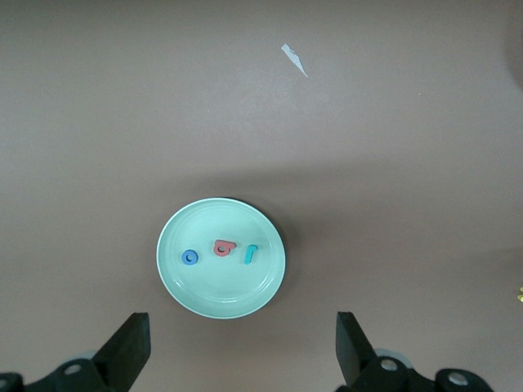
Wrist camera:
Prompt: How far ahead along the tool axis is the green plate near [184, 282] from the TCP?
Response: Projected onto the approach axis, the distance from the fingertips to the green plate near [184, 282] comes to 0.343 meters.

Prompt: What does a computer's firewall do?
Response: It filters network traffic to help block unwanted connections.

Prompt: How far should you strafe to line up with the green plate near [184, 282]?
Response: In the left-right direction, the green plate near [184, 282] is displaced from the claw by 0.120 meters to the left.

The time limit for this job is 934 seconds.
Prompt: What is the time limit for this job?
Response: The time limit is 934 seconds.

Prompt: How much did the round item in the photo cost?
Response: The photo can't show that.

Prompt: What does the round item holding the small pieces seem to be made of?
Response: It looks like plastic.

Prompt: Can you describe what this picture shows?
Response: A teal plate holding two small blue pieces and one reddish piece sits on a plain grayish surface, with two dark gripper fingers at the bottom edge.

